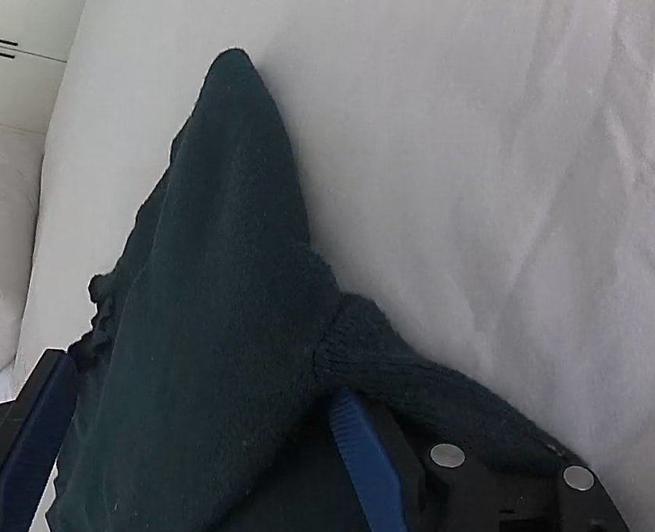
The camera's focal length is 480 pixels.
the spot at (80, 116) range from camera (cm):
90.4
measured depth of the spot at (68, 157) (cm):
94.6
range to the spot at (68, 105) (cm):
110.4
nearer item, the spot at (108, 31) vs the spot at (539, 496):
spot at (539, 496)
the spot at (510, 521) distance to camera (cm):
7.8
